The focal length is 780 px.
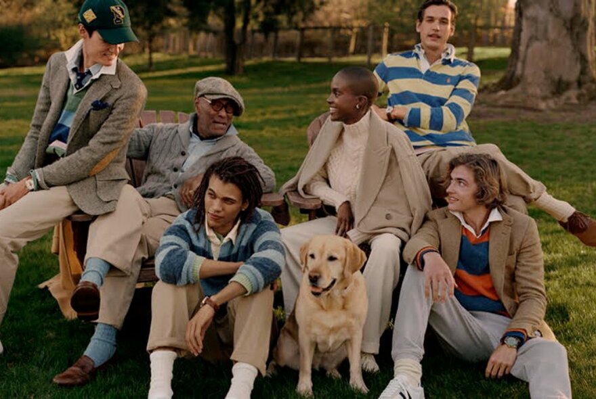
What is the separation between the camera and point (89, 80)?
452cm

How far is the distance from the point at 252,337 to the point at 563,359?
4.80 ft

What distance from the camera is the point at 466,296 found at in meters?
4.16

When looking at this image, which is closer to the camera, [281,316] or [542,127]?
[281,316]

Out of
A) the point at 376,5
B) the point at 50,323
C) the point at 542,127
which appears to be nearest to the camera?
the point at 50,323

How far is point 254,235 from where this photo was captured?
400cm

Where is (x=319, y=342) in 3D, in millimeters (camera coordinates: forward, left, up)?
(3945, -108, -728)

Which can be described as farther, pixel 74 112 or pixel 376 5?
pixel 376 5

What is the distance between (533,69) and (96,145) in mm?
11380

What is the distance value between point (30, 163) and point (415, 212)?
233 centimetres

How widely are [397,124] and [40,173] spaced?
2304 mm

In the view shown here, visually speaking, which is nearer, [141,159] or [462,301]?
[462,301]

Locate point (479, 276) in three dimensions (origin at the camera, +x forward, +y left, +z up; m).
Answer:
(4.13, -0.96, -0.41)

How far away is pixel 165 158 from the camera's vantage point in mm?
5008

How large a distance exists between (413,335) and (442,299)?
231 mm

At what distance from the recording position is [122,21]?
14.5ft

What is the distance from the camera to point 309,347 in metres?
3.94

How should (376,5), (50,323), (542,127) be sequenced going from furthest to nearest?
(376,5) > (542,127) > (50,323)

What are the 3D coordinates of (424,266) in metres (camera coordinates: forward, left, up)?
(3.88, -0.63, -0.34)

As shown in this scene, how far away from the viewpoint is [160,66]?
1282 inches

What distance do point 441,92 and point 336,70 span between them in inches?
778

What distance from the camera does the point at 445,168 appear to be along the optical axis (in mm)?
4773

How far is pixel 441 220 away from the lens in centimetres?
420
